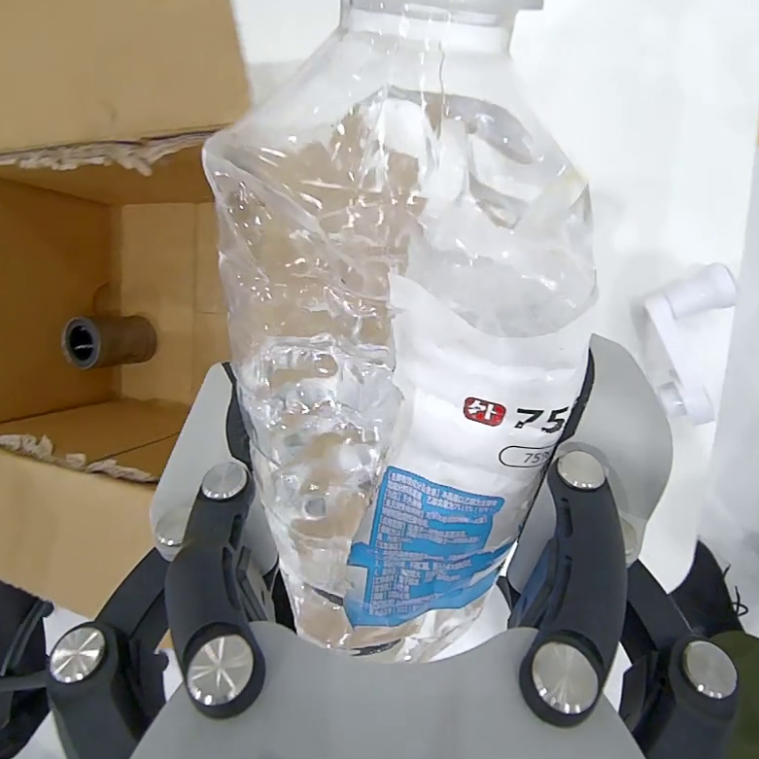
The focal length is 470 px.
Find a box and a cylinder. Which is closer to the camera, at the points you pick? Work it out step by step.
Box: at (38, 40), depth ≈ 26.6 cm
Cylinder: at (108, 338), depth ≈ 43.3 cm
Comparison: 26.6 < 43.3
Closer: box
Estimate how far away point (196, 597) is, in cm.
6.9
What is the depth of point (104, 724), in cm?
6.1
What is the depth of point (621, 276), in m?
0.360
